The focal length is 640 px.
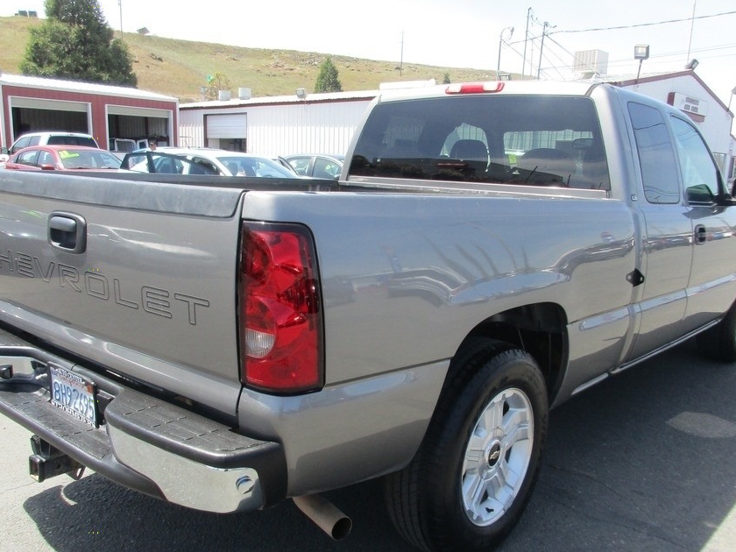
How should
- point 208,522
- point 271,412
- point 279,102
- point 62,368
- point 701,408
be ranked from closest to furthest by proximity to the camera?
point 271,412 < point 62,368 < point 208,522 < point 701,408 < point 279,102

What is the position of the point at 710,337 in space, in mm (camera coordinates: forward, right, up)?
(5270, 2804, -508)

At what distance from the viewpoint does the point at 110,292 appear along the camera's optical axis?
220 centimetres

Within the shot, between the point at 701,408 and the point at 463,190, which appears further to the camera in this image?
the point at 701,408

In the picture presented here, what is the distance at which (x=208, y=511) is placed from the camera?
1.85m

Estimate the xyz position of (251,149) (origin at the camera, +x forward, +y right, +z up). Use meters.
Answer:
(32.29, -5.81, 6.32)

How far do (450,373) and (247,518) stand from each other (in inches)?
50.1

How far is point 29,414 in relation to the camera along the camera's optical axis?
93.8 inches

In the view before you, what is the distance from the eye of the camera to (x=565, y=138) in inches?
139

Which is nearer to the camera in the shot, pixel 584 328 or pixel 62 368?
pixel 62 368

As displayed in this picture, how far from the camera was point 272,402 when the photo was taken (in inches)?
71.8

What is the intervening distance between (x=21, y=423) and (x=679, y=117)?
4096 millimetres

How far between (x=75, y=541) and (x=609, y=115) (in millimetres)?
3242

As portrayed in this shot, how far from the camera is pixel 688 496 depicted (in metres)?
3.22

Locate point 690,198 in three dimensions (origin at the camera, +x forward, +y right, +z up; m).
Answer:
(4.01, 2.00, 0.48)

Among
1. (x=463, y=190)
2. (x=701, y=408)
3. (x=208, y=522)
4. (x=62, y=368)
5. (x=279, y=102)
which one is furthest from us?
(x=279, y=102)

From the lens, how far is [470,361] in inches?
95.0

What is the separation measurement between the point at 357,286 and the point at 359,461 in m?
0.58

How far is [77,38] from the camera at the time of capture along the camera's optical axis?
53.0 metres

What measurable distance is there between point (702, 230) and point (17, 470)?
417 centimetres

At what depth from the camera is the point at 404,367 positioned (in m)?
2.09

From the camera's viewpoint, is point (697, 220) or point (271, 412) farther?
point (697, 220)

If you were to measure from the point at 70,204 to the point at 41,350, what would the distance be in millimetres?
662
